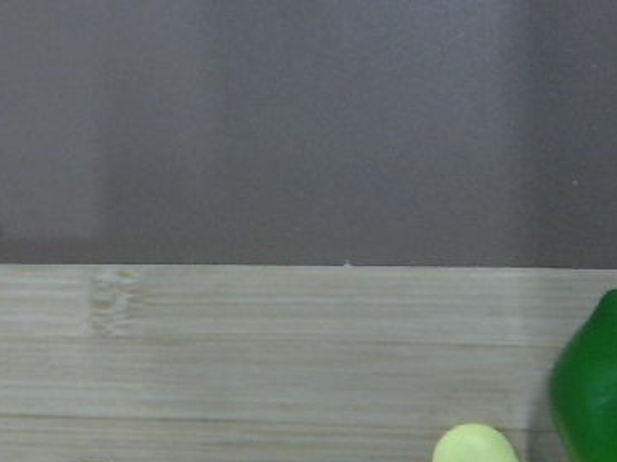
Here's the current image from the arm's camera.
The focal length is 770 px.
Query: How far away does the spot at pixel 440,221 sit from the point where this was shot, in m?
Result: 0.221 metres
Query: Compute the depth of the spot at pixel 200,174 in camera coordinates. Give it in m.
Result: 0.232 metres
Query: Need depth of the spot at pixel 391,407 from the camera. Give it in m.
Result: 0.206 metres
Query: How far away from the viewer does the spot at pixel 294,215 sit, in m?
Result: 0.227 metres
